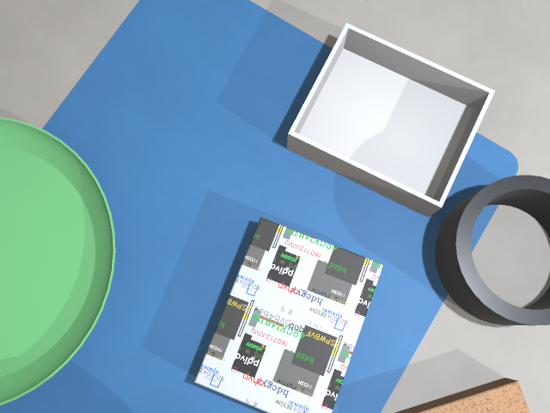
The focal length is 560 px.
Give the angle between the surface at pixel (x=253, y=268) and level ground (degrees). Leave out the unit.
0
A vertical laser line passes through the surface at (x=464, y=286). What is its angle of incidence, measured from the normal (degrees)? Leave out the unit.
89
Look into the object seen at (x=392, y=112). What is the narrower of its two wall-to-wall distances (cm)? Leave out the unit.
8.7
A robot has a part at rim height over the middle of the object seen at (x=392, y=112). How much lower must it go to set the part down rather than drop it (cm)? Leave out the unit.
3.0
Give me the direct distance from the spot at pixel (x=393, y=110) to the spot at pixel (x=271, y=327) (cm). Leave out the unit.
18.2
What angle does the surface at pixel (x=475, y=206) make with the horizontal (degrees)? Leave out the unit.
0
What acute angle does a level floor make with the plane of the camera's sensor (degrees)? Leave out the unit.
12
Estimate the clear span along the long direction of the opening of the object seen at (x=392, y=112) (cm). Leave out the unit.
10.8
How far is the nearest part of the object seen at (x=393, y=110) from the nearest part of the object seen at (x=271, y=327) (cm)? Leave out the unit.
5.0
